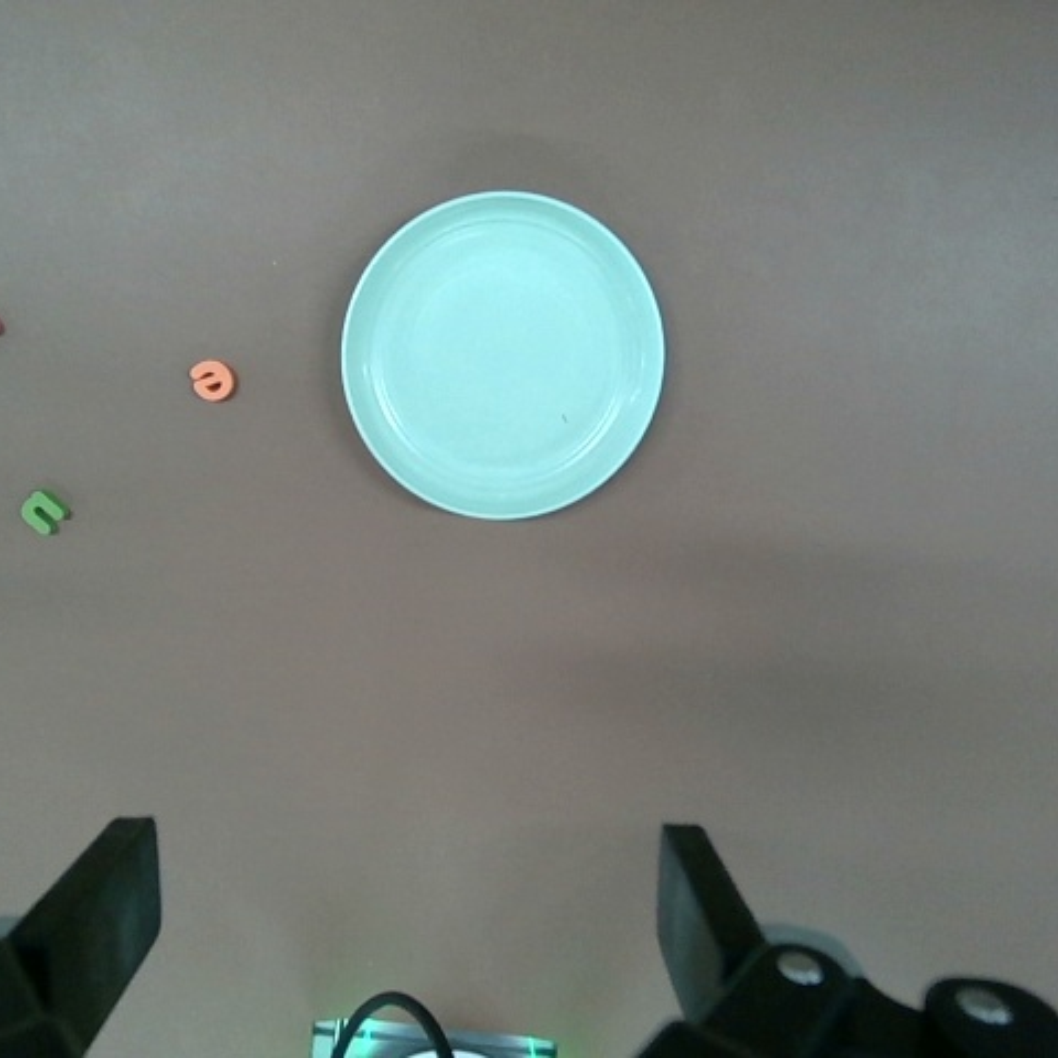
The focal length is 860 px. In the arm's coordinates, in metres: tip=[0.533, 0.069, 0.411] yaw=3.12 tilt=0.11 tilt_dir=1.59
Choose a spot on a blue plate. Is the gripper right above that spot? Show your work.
Blue plate: pixel (503, 325)
Going straight down, the gripper lands at: (446, 487)
Gap right in the image: about 0.038 m
Gap up in the image: about 0.102 m
Image right, in the arm's axes = (cos(yaw), sin(yaw)) = (cos(3.12), sin(3.12)) = (-1.000, 0.022)
Image up, in the arm's axes = (-sin(yaw), cos(yaw)) = (-0.022, -1.000)
Move = gap right * image right + gap up * image up = 0.038 * (-1.000, 0.022) + 0.102 * (-0.022, -1.000) = (-0.040, -0.101) m
Target = tip + move = (0.533, 0.069) + (-0.040, -0.101) = (0.493, -0.032) m
Distance to move = sqrt((-0.040)^2 + (-0.101)^2) = 0.109 m
Lined up (within 0.02 m)? 0.109 >= 0.02, so no
